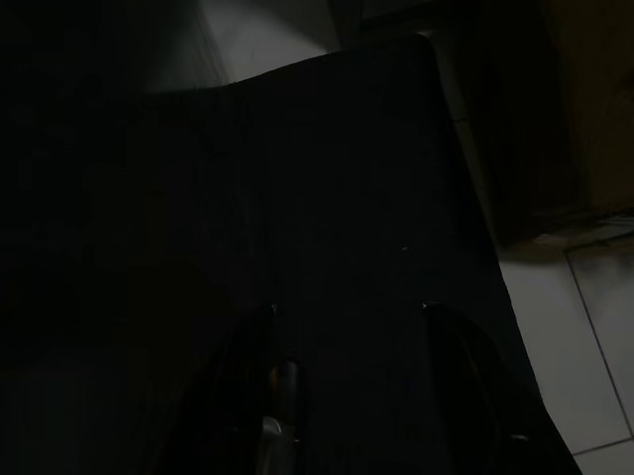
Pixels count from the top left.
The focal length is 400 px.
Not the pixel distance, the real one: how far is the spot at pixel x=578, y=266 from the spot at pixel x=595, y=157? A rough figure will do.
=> 31 centimeters.
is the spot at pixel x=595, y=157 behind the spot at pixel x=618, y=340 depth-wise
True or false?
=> False.
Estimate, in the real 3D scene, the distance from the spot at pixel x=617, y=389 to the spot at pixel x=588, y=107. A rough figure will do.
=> 47 centimeters.
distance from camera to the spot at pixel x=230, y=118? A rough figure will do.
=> 66 centimeters.
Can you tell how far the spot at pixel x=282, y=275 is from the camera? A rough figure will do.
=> 63 centimeters.
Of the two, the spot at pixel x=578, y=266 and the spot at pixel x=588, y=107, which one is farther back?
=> The spot at pixel x=578, y=266.
